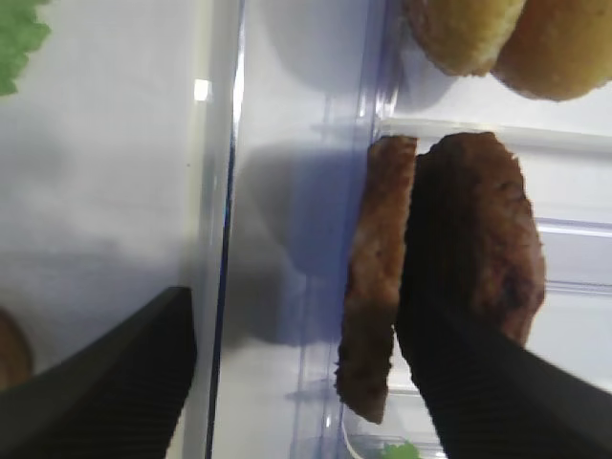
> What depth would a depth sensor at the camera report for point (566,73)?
~13.0 cm
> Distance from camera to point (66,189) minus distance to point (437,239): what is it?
~4.8 cm
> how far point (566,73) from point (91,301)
~19.2 cm
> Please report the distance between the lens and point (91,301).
~19.9 cm
